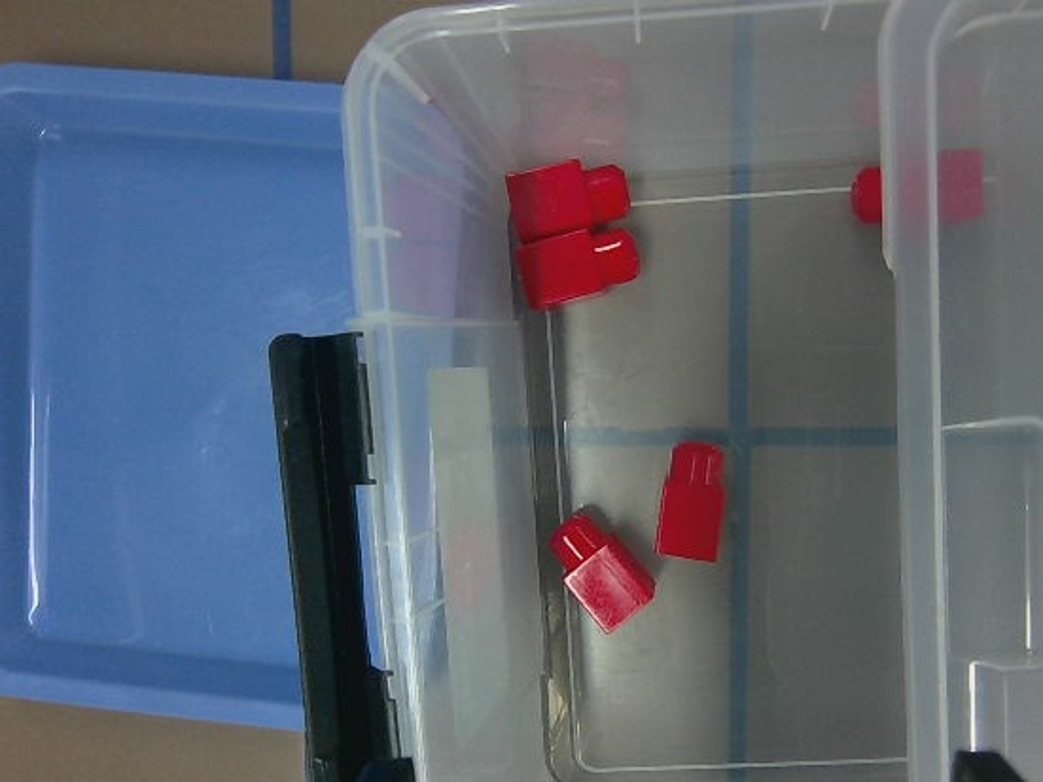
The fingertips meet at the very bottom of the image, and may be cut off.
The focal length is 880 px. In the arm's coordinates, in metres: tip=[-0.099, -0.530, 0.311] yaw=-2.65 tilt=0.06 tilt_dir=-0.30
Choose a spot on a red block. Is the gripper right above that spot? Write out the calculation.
Red block: at (608, 578)
Where the gripper would land: (665, 536)
Gap right in the image: about -0.029 m
Gap up in the image: about -0.022 m
Image right, in the arm's axes = (cos(yaw), sin(yaw)) = (cos(-2.65), sin(-2.65)) = (-0.882, -0.472)
Image up, in the arm's axes = (-sin(yaw), cos(yaw)) = (0.472, -0.882)
Move = gap right * image right + gap up * image up = -0.029 * (-0.882, -0.472) + (-0.022) * (0.472, -0.882) = (0.015, 0.033) m
New position = tip + move = (-0.099, -0.530) + (0.015, 0.033) = (-0.084, -0.497) m
Distance to move = sqrt(0.015^2 + 0.033^2) = 0.036 m
Lined up (within 0.02 m)? 0.036 >= 0.02, so no
